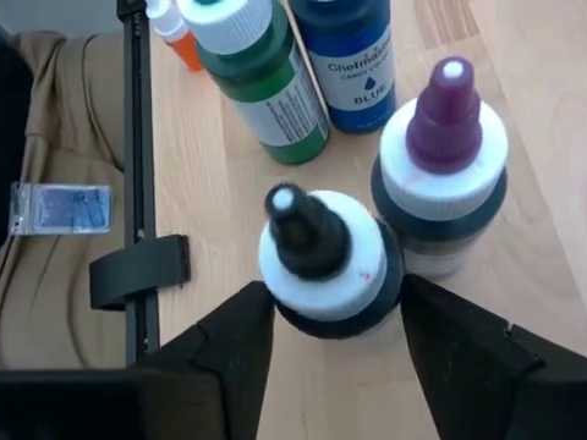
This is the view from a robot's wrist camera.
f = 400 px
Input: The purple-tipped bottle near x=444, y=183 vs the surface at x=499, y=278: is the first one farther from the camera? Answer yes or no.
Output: No.
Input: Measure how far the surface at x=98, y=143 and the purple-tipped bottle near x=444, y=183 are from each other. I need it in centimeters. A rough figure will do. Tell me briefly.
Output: Between the surface at x=98, y=143 and the purple-tipped bottle near x=444, y=183, the distance is 56 cm.
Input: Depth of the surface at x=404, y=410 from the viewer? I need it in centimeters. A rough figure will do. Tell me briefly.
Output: Measured from the camera, the surface at x=404, y=410 is 16 cm away.
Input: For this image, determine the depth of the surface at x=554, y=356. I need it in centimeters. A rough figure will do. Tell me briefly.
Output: From the viewpoint of this photo, the surface at x=554, y=356 is 6 cm away.
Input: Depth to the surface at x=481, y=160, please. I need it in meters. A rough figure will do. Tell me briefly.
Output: Looking through the camera, the surface at x=481, y=160 is about 0.08 m away.
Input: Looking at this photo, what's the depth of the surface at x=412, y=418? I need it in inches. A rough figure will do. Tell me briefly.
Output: In camera coordinates, the surface at x=412, y=418 has a depth of 6 in.
